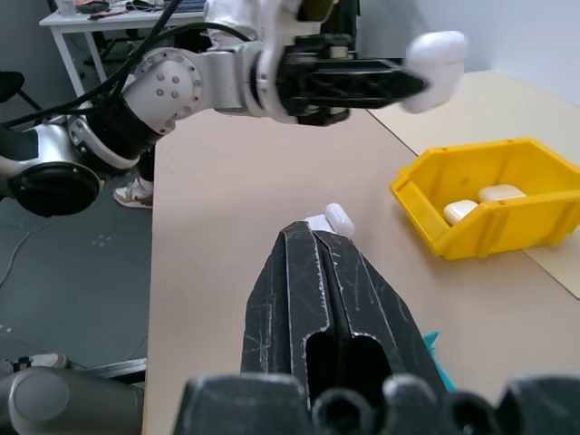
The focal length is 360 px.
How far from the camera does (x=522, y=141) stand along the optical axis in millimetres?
413

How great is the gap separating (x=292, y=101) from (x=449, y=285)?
0.226m

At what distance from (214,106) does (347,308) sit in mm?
280

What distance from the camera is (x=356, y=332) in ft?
0.193

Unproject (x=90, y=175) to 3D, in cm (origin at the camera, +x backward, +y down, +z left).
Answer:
(-31.9, -3.6, 17.4)

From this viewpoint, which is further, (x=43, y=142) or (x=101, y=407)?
(x=101, y=407)

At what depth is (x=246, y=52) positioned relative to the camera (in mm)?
285

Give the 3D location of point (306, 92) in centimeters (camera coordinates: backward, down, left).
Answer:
(-25.5, -8.8, -1.6)

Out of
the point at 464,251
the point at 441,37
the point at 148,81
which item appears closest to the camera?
the point at 441,37

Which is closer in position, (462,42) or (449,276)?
(462,42)

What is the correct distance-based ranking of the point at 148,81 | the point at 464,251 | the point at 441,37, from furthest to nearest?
the point at 464,251 > the point at 148,81 > the point at 441,37

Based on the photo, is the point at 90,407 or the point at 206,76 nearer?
the point at 206,76

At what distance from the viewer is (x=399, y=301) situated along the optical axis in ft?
0.219

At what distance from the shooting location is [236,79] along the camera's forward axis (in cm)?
28.6

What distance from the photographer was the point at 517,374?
0.277 metres

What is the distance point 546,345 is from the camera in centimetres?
29.5

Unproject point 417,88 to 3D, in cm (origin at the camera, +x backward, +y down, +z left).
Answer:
(-22.3, -8.0, -8.3)

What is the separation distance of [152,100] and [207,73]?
0.051m

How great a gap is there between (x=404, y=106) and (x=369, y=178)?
0.826 ft

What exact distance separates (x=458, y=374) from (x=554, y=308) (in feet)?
0.402

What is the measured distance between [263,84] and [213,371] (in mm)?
226

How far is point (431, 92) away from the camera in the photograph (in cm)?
22.7

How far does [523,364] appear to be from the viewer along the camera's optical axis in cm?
28.3
